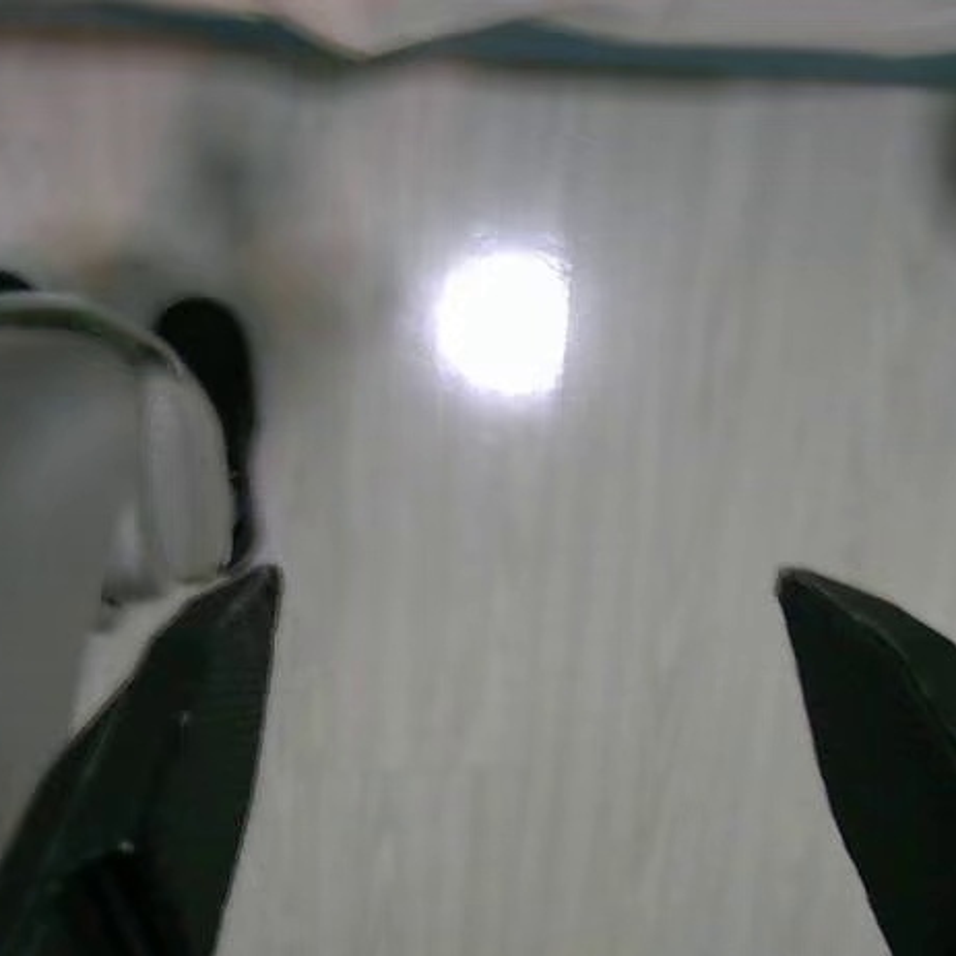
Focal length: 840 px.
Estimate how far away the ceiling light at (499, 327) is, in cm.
56.4
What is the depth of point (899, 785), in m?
0.081
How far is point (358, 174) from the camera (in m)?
0.550
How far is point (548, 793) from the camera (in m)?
0.657
